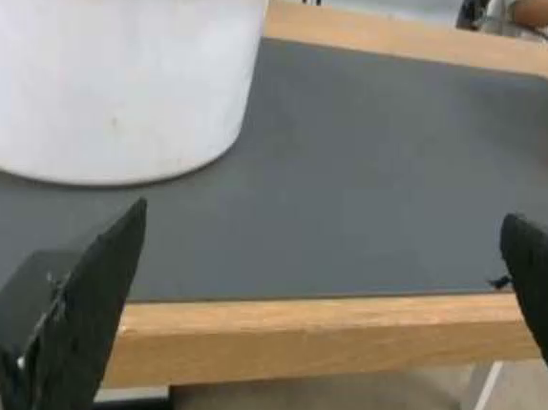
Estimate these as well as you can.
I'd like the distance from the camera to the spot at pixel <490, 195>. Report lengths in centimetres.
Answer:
approximately 35.3 cm
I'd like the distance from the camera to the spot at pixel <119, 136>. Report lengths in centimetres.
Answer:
approximately 25.9 cm
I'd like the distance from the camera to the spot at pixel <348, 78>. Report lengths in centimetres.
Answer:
approximately 50.1 cm
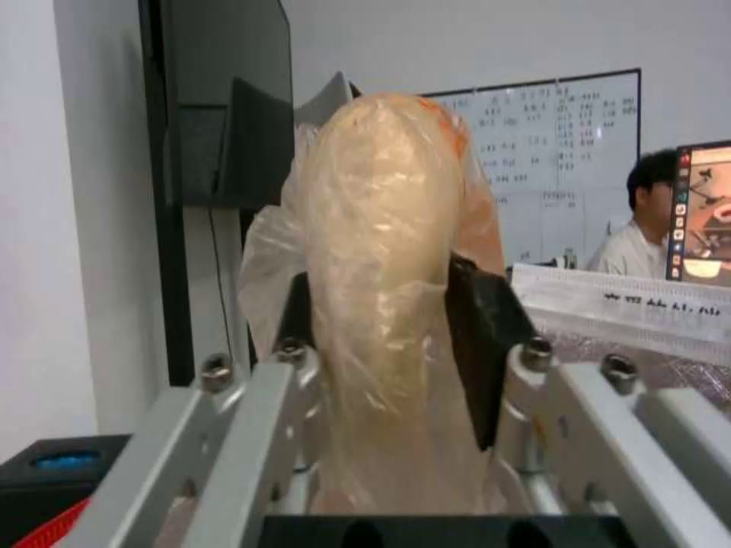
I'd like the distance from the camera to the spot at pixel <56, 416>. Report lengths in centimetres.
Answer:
approximately 68.6 cm
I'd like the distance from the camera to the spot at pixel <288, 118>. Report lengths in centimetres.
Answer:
approximately 148.6 cm
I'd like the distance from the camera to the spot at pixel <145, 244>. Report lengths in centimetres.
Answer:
approximately 83.2 cm
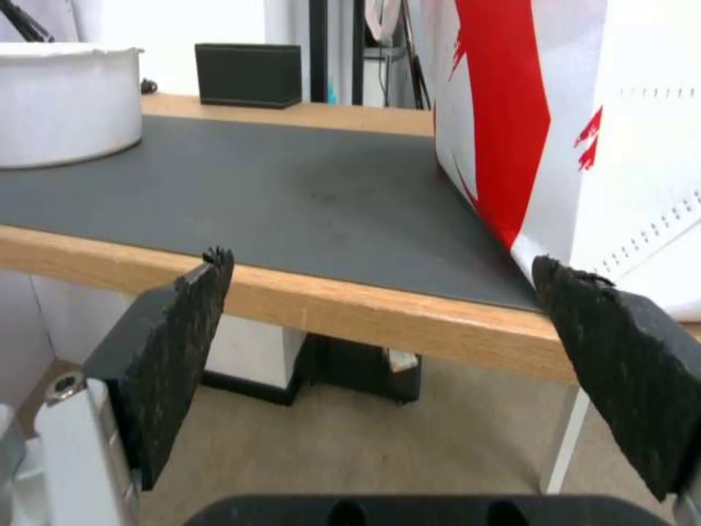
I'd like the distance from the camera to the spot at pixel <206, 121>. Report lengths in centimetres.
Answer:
approximately 61.7 cm
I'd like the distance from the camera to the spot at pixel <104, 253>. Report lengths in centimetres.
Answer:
approximately 25.4 cm
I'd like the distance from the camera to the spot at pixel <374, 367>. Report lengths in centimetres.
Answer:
approximately 133.4 cm
